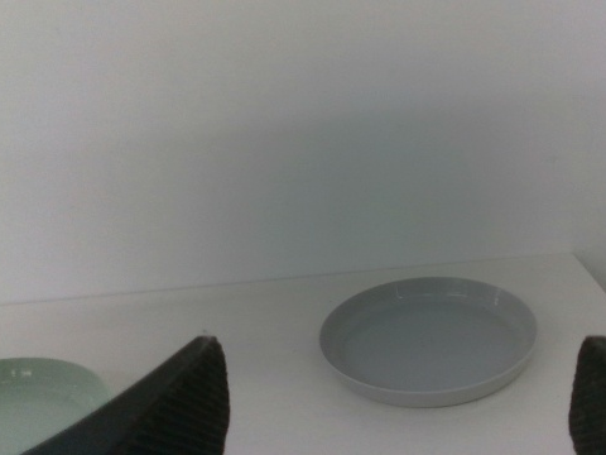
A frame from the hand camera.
Could you work out how far sideways the hand must move to line up with the light grey bowl located at x=427, y=340, in m?
=> 0.045 to the right
Please estimate how far the light grey bowl located at x=427, y=340 lies ahead of the gripper tips along its pointing axis. [m]
=> 0.342
